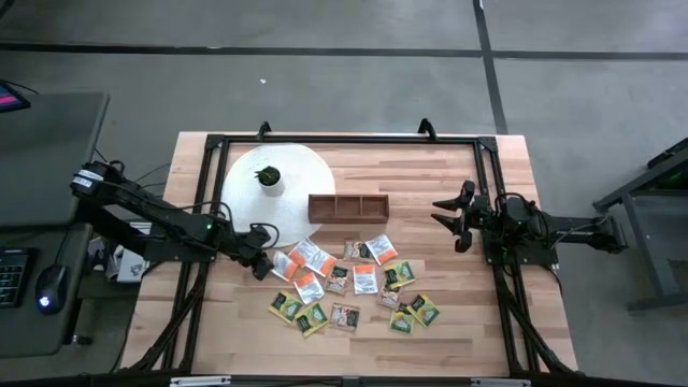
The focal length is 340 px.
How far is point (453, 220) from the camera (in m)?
0.864
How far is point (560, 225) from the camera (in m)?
0.854
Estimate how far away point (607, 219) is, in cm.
85.3
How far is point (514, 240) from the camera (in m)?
0.898
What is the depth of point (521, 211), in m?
0.783
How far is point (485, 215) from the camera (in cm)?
80.6
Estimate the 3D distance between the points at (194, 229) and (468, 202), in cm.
68.3
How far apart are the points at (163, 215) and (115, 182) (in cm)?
12.3
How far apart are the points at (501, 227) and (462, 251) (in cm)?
11.3
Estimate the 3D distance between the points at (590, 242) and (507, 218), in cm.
30.5
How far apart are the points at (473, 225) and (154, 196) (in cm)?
75.8
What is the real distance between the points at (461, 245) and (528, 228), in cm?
16.5
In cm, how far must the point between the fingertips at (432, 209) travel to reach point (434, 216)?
2.2
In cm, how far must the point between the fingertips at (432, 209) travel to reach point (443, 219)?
4.0
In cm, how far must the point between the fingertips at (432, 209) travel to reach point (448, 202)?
4.5
